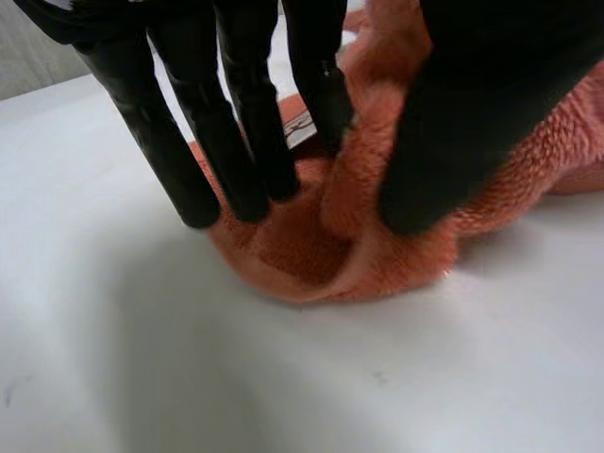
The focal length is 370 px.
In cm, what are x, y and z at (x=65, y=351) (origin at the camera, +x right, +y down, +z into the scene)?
(-8.1, 4.2, 12.6)

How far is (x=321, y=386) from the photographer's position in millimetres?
113

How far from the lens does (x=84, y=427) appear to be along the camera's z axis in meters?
0.106

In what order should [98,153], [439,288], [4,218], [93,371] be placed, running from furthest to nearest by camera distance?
1. [98,153]
2. [4,218]
3. [439,288]
4. [93,371]

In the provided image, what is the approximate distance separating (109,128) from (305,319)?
0.847 feet

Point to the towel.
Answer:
[396,256]

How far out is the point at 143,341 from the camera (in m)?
0.128

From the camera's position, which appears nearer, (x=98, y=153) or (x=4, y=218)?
(x=4, y=218)

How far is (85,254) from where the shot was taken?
166 mm

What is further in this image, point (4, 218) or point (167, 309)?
point (4, 218)

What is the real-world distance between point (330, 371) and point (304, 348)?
12 millimetres

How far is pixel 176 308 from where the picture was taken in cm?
13.9

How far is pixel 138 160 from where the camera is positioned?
24.0cm

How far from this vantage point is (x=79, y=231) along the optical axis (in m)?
0.181

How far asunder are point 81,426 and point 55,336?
1.54 inches

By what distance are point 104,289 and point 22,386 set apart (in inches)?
1.66

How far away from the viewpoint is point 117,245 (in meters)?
0.170

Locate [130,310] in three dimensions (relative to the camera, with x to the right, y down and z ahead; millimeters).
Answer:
(-65, 31, 139)
